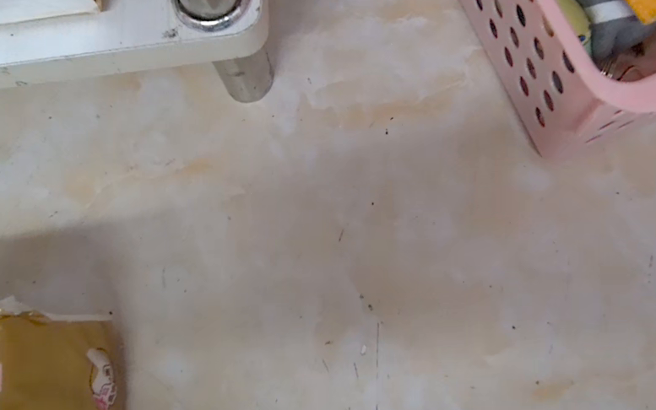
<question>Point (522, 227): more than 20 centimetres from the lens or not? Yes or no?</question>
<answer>Yes.</answer>
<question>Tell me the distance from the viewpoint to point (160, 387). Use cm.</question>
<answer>About 24.7 centimetres.</answer>
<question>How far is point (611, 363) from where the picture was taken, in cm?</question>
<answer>About 23.6 centimetres.</answer>
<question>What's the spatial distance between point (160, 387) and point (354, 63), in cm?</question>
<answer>About 16.8 centimetres.</answer>
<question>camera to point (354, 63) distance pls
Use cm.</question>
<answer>About 28.4 centimetres.</answer>
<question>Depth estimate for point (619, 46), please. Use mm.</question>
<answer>About 230 millimetres.</answer>
